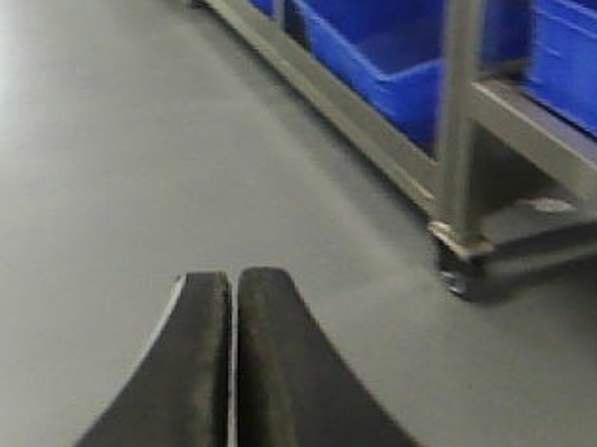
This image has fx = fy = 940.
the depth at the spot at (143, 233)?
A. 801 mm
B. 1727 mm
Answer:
B.
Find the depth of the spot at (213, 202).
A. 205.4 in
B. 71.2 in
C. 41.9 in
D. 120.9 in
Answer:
B.
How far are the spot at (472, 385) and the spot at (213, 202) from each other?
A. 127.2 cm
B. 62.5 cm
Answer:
B.
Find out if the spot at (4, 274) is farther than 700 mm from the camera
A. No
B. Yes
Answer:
B.
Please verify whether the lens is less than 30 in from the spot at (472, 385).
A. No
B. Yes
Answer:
A.
